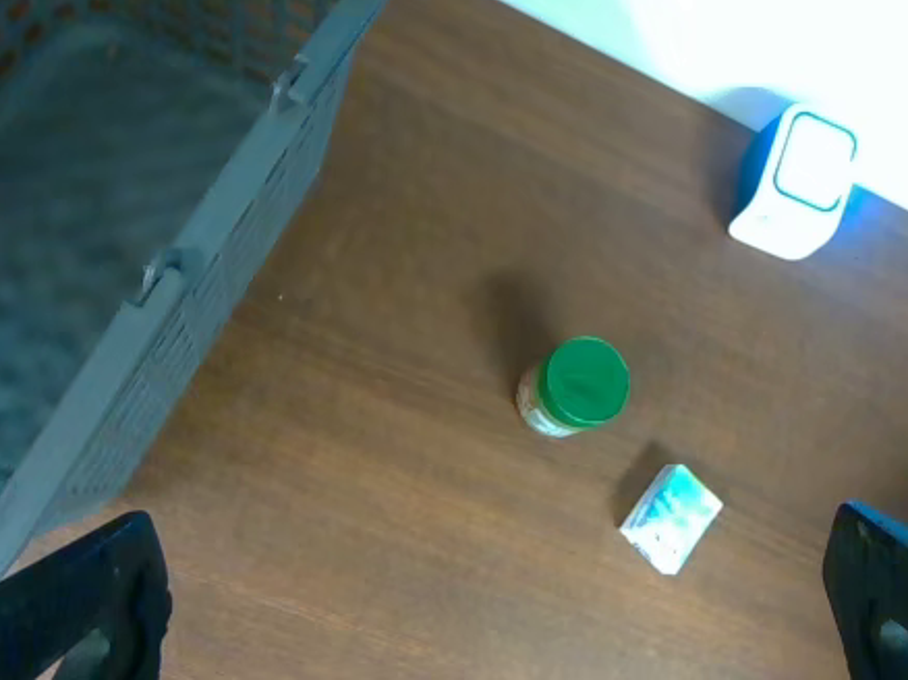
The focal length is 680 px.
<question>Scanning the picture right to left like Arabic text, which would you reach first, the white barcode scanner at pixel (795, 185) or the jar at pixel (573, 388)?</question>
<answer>the white barcode scanner</answer>
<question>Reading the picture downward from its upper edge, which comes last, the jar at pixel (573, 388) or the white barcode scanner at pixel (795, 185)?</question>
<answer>the jar</answer>
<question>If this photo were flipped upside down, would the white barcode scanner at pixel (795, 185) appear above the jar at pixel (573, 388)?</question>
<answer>no</answer>
